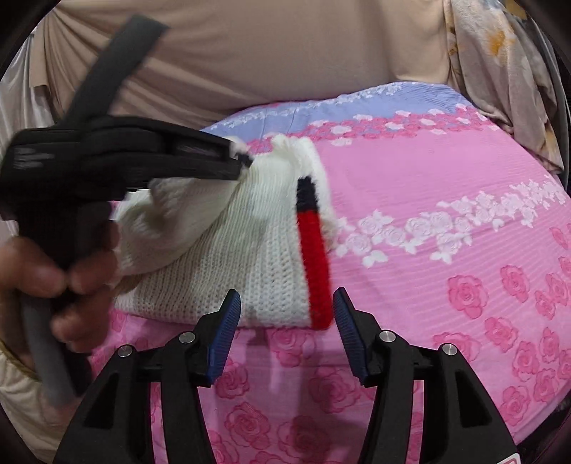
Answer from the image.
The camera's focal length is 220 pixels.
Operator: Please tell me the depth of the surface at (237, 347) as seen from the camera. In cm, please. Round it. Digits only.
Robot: 14
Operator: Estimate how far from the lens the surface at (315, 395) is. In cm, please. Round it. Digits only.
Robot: 11
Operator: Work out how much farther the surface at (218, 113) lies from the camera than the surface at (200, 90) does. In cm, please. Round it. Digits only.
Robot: 12
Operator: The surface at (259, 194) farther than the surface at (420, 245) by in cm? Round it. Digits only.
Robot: 4
